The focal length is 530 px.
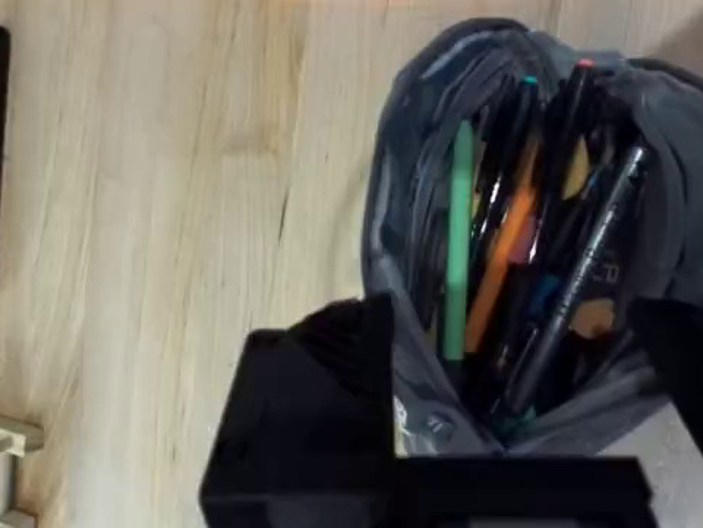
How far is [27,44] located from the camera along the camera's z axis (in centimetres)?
37.6

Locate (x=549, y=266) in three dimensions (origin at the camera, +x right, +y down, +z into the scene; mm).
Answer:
(93, 1, 243)

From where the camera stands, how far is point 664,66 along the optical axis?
202 millimetres

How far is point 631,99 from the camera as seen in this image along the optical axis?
0.221m

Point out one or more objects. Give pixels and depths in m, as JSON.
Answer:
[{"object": "light green pen", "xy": [457, 220], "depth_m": 0.247}, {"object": "black pen", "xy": [576, 282], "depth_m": 0.239}]

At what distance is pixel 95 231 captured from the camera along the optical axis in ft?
1.211

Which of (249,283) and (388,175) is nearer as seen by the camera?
(388,175)

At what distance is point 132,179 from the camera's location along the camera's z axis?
35.6 cm

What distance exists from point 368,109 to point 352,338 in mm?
172

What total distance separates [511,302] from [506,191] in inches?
2.05

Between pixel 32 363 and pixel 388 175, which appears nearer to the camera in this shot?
pixel 388 175

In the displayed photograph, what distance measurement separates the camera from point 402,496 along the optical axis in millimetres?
102

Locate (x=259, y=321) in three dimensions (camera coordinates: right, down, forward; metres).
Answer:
(-0.056, 0.036, 0.333)

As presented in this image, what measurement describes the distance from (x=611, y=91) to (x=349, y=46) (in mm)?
144

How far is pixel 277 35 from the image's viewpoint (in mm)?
315

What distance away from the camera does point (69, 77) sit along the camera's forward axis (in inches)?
14.43

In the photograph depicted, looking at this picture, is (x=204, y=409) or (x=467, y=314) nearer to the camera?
(x=467, y=314)

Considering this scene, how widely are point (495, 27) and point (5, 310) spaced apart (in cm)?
38.2
